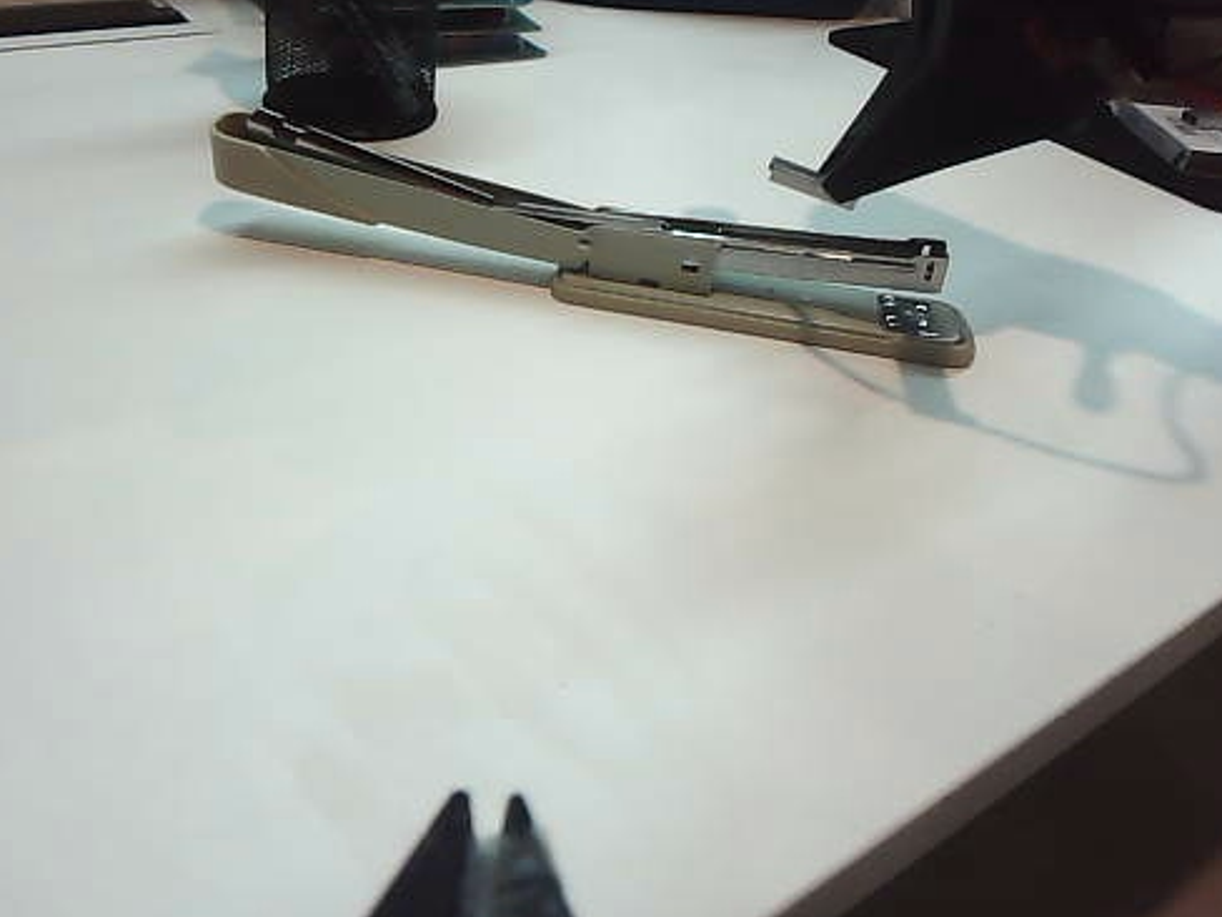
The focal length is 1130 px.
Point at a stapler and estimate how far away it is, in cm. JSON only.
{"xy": [782, 284], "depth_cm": 43.9}
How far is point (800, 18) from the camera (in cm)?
78.4
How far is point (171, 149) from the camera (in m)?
0.50
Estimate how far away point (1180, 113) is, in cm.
64.8
